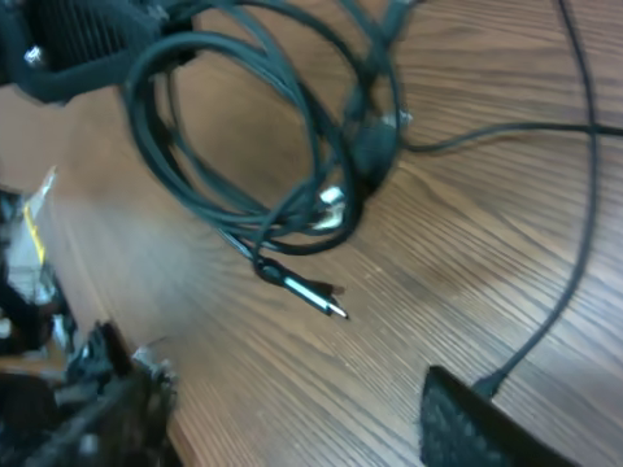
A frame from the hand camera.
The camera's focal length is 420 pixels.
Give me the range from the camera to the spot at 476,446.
0.07 m.
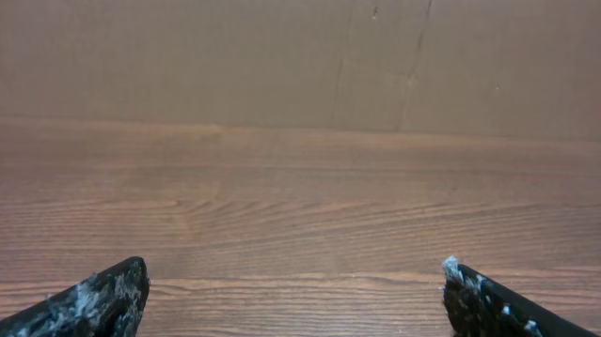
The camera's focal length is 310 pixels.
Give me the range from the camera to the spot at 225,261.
0.31 m.
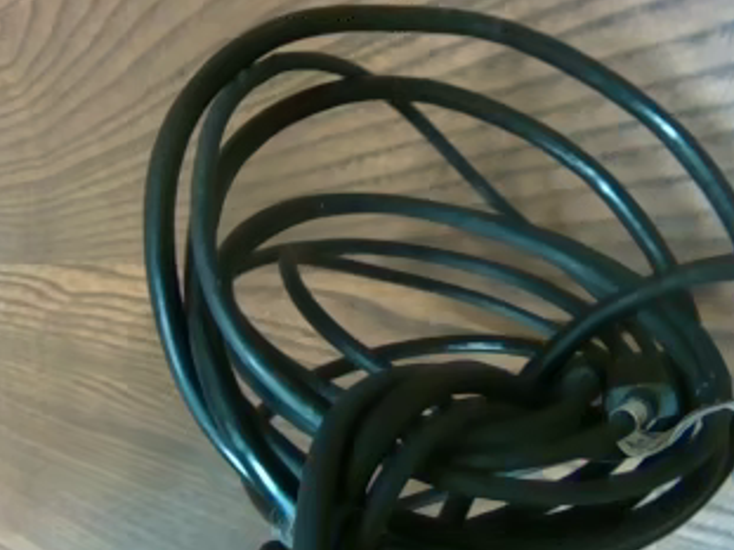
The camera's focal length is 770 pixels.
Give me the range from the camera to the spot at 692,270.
0.15 m.
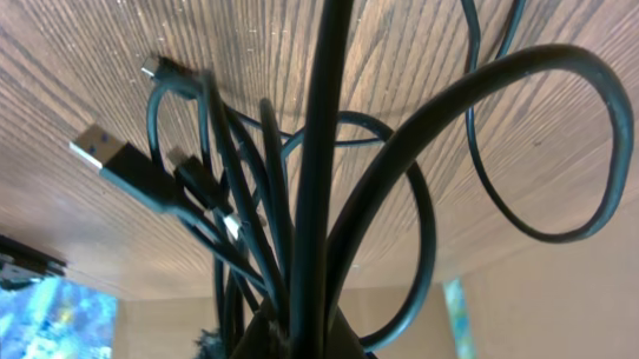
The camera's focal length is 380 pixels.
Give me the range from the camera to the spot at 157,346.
0.86 m.
